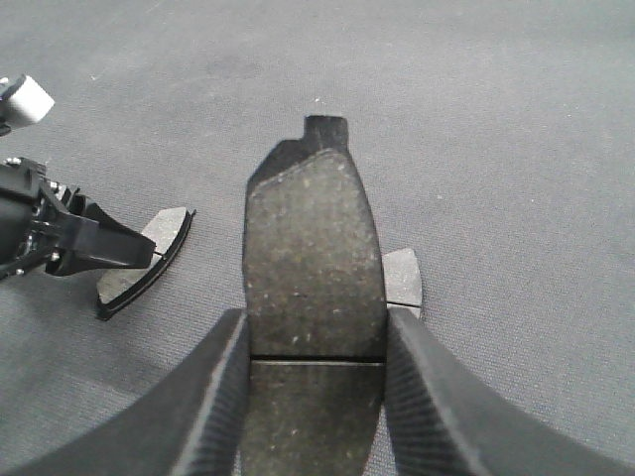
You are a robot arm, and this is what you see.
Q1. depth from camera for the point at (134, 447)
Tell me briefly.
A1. 6.4 centimeters.

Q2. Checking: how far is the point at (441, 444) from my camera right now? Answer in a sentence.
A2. I'd estimate 7.6 centimeters.

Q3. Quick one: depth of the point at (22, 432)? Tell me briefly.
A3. Maybe 32.9 centimeters.

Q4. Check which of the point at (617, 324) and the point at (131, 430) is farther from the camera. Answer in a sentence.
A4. The point at (617, 324) is the more distant one.

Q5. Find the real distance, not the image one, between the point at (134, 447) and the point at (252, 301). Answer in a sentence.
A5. I'd say 5.2 centimeters.

